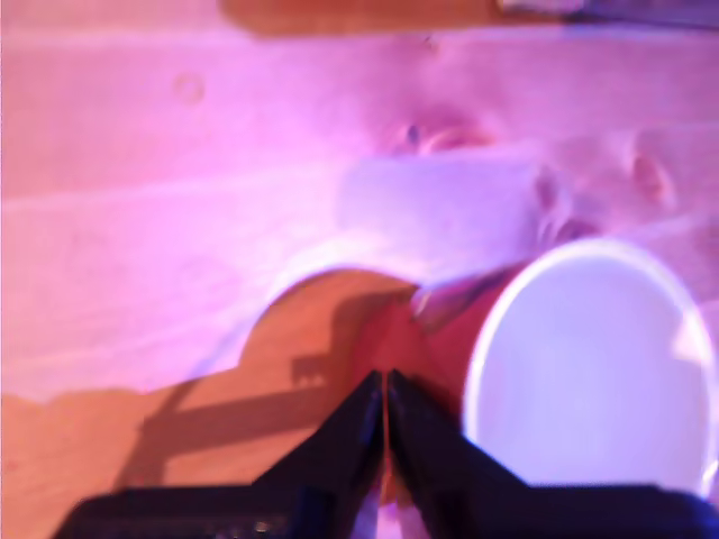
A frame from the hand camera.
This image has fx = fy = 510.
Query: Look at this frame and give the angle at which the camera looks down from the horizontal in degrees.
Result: 67 deg.
